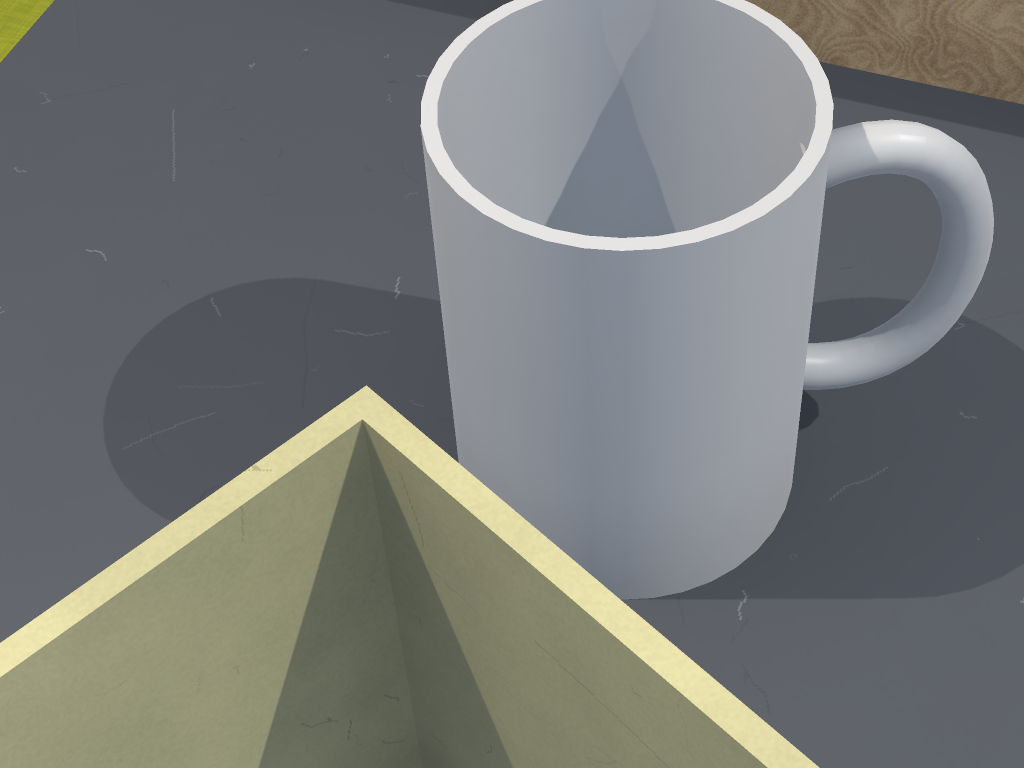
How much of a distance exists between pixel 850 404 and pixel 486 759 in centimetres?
14.6

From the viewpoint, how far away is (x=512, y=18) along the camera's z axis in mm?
346

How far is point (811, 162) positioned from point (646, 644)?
113 mm

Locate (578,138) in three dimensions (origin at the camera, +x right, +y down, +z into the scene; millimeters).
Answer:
(14, -50, 376)

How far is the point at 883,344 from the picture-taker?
0.382 m

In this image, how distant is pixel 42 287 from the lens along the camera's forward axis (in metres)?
0.448

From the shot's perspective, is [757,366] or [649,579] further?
[649,579]

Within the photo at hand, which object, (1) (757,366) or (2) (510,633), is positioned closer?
(2) (510,633)

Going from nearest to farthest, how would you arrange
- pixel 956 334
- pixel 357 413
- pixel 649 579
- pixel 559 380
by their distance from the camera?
pixel 357 413
pixel 559 380
pixel 649 579
pixel 956 334

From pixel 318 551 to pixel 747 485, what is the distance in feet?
0.395

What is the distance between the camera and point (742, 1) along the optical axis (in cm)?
34.4

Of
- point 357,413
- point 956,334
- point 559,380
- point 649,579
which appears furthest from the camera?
point 956,334

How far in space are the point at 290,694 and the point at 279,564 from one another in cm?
3.2

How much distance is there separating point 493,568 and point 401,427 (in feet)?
0.078

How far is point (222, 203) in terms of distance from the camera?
46.5cm

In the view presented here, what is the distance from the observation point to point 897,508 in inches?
15.47

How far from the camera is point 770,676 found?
0.368 meters

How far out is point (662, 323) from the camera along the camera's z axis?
0.317 meters

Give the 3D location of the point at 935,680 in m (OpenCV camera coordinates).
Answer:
(0.084, 0.059, 0.365)

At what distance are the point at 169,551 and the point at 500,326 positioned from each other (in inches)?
3.93

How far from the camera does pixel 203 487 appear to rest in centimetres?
40.6

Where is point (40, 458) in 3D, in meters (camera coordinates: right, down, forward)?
(-0.106, 0.017, 0.413)

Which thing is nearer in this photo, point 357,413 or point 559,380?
point 357,413
